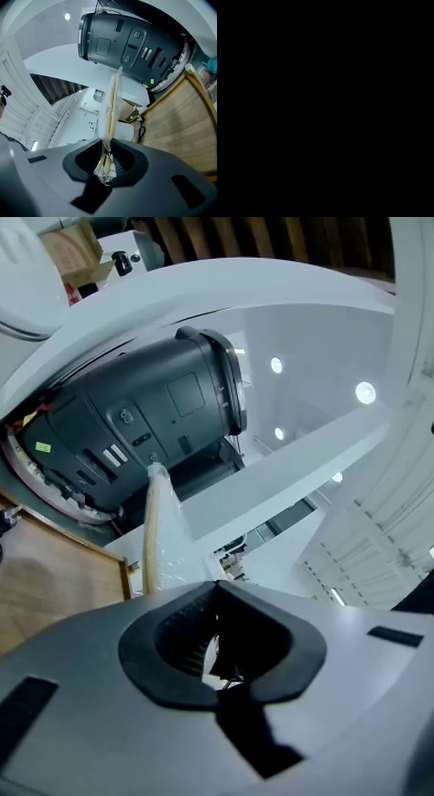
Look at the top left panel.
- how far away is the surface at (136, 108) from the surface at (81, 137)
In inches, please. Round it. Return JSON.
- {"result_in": 115}
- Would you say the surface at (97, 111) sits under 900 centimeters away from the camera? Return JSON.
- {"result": true}
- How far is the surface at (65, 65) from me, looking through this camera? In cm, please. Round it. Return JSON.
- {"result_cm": 71}
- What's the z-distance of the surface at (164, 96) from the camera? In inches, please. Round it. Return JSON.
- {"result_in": 8}
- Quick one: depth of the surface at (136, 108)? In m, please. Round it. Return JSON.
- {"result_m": 0.66}
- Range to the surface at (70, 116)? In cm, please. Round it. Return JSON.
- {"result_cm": 312}
